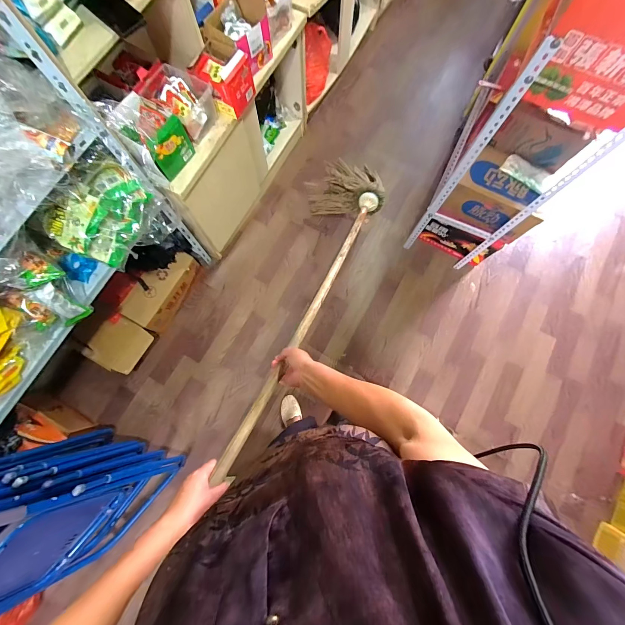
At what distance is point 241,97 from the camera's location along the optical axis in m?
1.029

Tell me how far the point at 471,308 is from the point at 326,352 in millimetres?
786

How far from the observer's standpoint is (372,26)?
195.9 centimetres

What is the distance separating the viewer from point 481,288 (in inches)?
60.77

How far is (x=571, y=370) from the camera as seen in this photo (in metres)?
1.484

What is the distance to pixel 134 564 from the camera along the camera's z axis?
0.397m

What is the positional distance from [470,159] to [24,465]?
166.8 centimetres

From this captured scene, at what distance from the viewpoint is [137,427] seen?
1.403 metres

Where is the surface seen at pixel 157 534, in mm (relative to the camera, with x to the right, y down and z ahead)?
(-230, 329, 436)

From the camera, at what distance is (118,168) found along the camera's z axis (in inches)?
33.72

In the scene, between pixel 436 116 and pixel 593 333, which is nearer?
pixel 593 333

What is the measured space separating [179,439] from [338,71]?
2.229 metres

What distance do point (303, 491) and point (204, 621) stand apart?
10.6 centimetres

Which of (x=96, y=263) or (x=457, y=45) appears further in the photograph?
(x=457, y=45)

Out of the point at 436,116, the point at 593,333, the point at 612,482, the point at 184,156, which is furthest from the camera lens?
the point at 436,116

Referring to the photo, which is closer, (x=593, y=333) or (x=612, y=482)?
(x=612, y=482)

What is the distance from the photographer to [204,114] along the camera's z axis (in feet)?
3.363

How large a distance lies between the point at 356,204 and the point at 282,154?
687 millimetres

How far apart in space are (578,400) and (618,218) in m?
1.033

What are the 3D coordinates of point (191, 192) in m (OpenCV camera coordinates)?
(-0.443, -0.438, 1.074)

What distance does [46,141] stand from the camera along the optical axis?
2.091 ft

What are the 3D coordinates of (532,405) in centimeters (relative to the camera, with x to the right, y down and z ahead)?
(109.2, 46.1, 145.8)

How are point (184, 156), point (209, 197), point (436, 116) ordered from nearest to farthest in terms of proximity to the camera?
1. point (184, 156)
2. point (209, 197)
3. point (436, 116)
